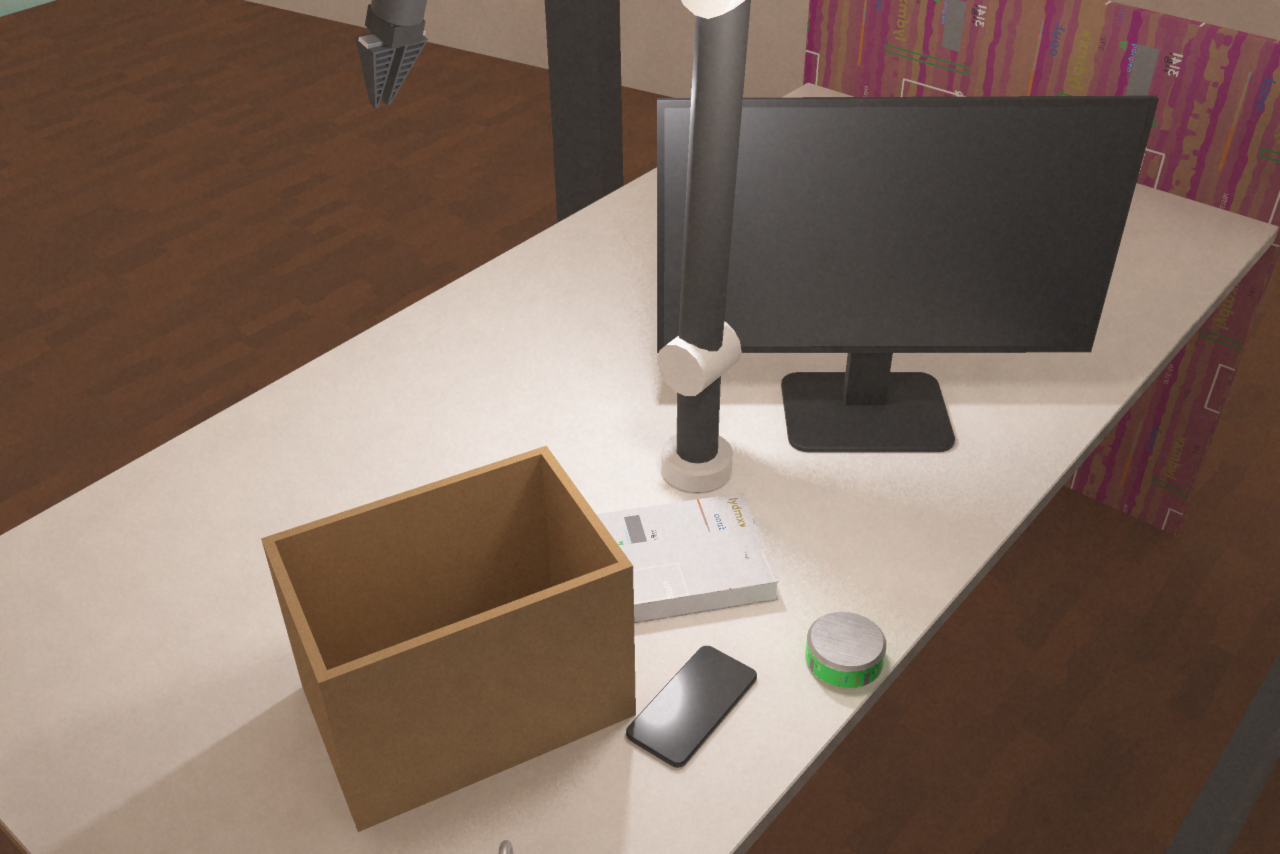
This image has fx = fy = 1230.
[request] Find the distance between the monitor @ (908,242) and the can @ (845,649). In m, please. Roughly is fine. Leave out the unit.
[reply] 0.5
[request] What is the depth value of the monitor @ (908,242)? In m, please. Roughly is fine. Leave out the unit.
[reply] 1.5
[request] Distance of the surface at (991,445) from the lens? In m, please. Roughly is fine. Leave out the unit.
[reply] 1.6
